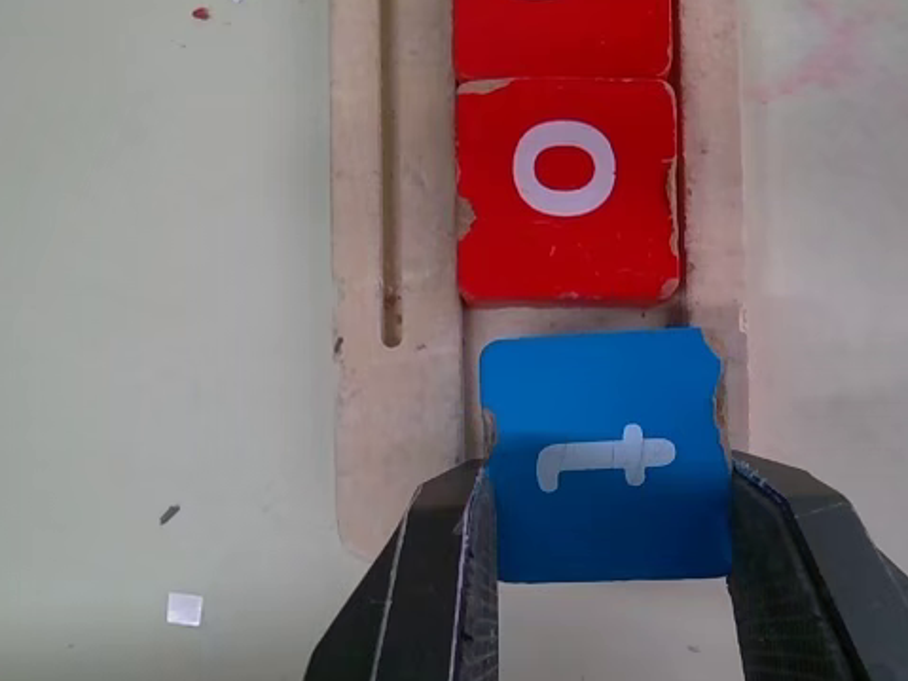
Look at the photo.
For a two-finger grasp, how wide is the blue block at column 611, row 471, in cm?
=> 2.8
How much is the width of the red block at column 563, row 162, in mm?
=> 29
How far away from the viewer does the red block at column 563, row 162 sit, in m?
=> 0.099
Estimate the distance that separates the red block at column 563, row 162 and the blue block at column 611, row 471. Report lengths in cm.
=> 4.2
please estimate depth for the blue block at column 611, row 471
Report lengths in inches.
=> 3.6
